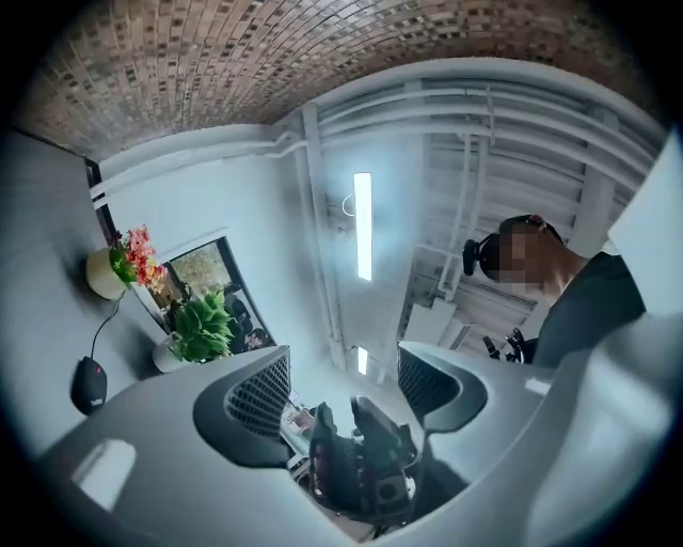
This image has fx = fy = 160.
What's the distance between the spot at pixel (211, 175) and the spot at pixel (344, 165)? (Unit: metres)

1.629 m

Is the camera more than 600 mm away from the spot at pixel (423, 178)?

Yes

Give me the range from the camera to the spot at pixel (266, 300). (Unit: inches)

101.7 in

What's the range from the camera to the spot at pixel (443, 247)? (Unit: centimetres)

161.5 cm

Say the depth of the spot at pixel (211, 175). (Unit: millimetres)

1356 mm

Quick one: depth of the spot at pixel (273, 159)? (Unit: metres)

1.817 m

